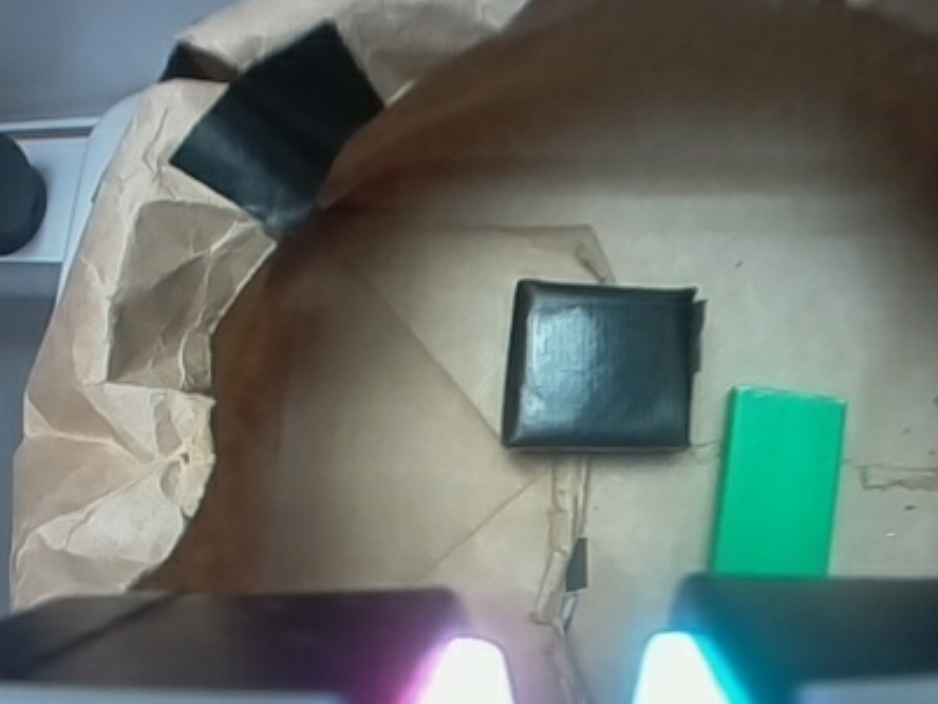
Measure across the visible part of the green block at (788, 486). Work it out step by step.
Real size ≈ 2.9 cm
Opposite edges: (720, 479), (837, 492)
Size in the image = √((837 − 720)² + (492 − 479)²) = 118 px
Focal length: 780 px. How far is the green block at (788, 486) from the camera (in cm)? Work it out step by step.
Depth = focal length × real size / size in the image = 780 × 2.9 / 118 = 19.2 cm
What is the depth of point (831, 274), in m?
0.210
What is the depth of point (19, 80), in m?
0.250
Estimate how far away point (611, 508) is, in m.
0.210
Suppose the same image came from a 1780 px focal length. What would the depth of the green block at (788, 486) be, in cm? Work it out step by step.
Depth = focal length × real size / size in the image = 1780 × 2.9 / 118 = 43.7 cm
